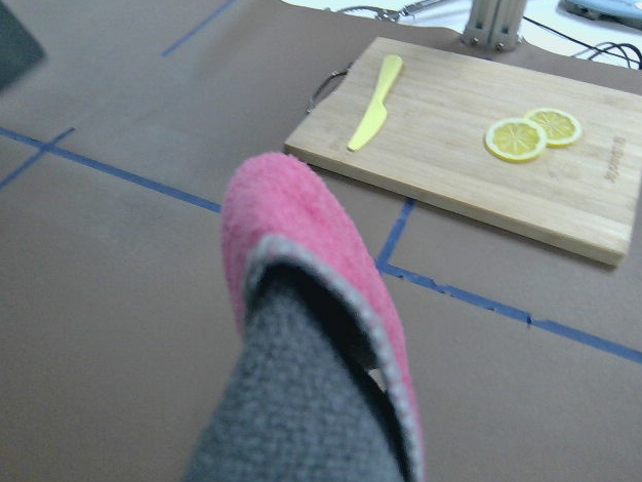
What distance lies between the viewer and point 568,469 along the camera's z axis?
301 millimetres

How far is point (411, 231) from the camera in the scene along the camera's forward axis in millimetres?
429

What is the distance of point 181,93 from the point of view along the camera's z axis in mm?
583

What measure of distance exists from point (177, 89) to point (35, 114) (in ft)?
0.56

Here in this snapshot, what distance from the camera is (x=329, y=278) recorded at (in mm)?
110

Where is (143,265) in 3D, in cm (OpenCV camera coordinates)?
(-15.8, 2.1, 42.1)

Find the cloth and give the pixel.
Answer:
(312, 305)

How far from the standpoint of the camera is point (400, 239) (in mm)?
424

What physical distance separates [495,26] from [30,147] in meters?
0.57

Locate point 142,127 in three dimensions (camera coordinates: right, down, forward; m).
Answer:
(-0.205, -0.130, 0.544)

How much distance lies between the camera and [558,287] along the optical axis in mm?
384

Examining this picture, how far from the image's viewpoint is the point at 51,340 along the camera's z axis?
0.38 m

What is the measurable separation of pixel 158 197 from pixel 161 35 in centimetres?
33.1

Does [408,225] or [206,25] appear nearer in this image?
[408,225]

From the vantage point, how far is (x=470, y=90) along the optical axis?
53.3cm

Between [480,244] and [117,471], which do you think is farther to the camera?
[480,244]

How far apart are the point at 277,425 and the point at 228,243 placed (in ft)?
0.18
